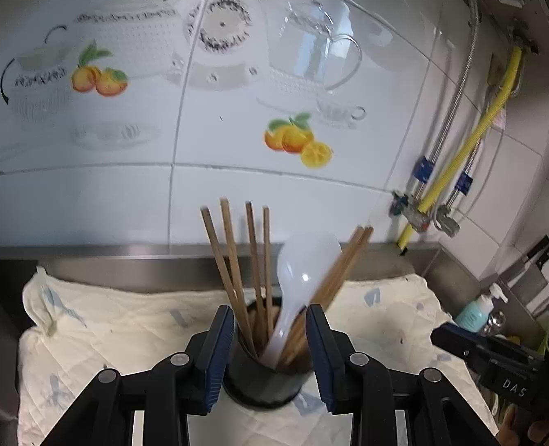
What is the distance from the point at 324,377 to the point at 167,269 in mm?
271

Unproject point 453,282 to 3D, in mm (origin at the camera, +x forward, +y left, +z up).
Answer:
(513, -462, -141)

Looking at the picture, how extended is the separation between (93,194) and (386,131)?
0.400 meters

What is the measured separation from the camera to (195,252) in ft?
1.022

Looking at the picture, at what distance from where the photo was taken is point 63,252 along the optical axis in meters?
0.236

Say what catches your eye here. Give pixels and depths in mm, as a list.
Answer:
- tiled wall (227, 84): 232 mm
- black utensil cup (264, 382): 213 mm
- white plastic spoon (302, 272): 276 mm
- steel ledge (126, 262): 269 mm
- white cloth (113, 329): 276 mm
- soap bottle (478, 309): 405 mm

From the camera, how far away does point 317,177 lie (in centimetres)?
34.0

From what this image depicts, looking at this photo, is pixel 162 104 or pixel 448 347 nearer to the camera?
pixel 448 347

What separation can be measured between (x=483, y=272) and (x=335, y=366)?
0.637m

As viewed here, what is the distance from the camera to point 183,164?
26.4cm

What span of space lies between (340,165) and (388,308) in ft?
1.037

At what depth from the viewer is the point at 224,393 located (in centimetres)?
25.7

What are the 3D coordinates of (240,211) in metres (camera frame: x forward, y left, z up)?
(0.326, 0.044, 0.015)

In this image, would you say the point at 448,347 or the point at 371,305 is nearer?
the point at 448,347

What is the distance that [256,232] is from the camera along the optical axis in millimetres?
353

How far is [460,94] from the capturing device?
278 mm

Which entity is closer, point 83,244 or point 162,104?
point 162,104

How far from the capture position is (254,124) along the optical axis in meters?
0.268
